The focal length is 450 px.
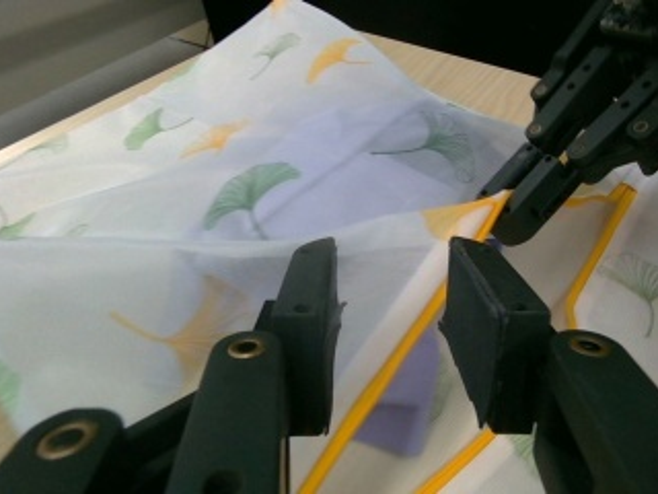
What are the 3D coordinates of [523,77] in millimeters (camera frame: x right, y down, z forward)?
(188, -164, 420)

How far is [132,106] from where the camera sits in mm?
439

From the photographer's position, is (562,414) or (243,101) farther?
(243,101)

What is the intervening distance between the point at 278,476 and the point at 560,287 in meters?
0.25

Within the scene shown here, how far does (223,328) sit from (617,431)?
0.19m

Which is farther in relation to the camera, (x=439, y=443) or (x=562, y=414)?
(x=439, y=443)

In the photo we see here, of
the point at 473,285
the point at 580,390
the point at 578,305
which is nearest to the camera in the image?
the point at 580,390

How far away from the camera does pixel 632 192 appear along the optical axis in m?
0.30

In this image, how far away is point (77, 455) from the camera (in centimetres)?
5.1

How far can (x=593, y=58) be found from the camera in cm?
19.2

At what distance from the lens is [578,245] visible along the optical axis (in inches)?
10.63

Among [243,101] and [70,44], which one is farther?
[70,44]

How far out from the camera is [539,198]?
19.0cm

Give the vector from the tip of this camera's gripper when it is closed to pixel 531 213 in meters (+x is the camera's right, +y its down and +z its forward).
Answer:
(0.075, -0.023, 0.081)

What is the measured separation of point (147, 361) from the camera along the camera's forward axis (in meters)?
0.23

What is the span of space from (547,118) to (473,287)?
0.486ft

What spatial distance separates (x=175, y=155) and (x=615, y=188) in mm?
337

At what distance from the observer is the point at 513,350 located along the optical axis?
0.08 meters

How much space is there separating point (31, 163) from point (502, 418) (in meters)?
0.42

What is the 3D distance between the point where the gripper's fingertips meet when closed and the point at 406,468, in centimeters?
12.6

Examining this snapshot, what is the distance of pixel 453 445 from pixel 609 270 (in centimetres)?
14.7

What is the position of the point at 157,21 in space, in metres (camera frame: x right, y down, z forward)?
(-0.546, -0.719, 1.444)

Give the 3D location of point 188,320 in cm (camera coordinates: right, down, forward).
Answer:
(-7.0, 3.7, 22.7)

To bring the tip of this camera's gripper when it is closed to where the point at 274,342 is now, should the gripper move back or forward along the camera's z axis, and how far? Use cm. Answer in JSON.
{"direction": "back", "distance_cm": 4.4}

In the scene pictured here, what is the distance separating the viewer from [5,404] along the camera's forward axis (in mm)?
233

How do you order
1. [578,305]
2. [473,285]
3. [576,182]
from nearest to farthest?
[473,285] < [576,182] < [578,305]

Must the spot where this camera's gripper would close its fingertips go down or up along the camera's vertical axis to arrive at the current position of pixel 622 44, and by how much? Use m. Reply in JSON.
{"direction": "up", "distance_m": 0.094}
